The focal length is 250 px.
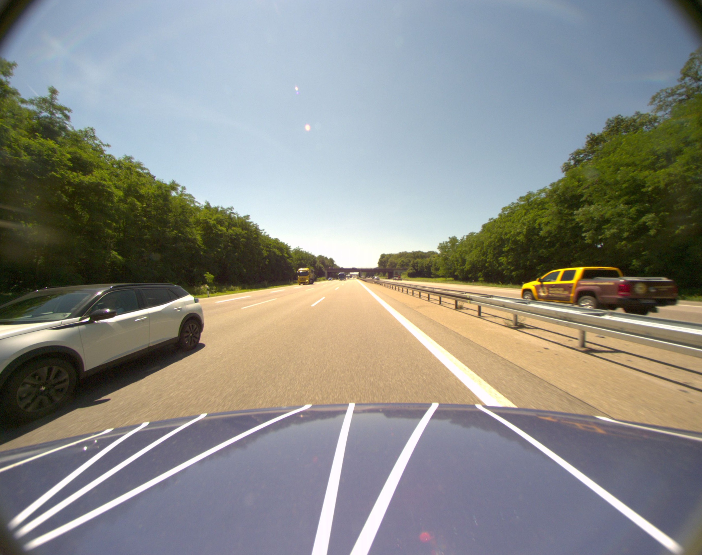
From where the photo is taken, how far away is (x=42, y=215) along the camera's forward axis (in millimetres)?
16455

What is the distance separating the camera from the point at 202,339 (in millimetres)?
5908

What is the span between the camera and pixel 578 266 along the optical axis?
30.6 m

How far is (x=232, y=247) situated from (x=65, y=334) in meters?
41.7

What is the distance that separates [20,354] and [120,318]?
1.76 m

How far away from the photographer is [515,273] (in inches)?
1845

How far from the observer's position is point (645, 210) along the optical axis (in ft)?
71.1

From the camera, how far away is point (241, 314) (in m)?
11.7

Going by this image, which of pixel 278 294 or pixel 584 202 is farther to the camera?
pixel 584 202

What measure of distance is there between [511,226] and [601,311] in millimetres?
37311

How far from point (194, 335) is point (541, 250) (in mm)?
41203

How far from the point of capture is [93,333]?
11.7 feet

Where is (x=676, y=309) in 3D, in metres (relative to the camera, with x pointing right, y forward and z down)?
(8.70, 6.61, 0.78)

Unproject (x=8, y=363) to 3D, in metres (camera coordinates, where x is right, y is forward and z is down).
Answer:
(-3.77, 2.70, 0.91)

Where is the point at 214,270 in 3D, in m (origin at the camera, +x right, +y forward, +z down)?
(-20.90, 37.37, -1.53)

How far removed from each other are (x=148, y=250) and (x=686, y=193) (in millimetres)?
49054

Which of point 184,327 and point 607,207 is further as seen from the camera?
point 607,207

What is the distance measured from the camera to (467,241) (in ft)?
191

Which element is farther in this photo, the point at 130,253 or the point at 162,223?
the point at 162,223

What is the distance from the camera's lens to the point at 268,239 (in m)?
54.3

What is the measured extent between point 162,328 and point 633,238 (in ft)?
118

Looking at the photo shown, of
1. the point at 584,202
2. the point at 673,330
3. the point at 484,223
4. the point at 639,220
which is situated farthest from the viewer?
the point at 484,223

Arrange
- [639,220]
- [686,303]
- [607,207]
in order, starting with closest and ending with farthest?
[686,303] → [639,220] → [607,207]
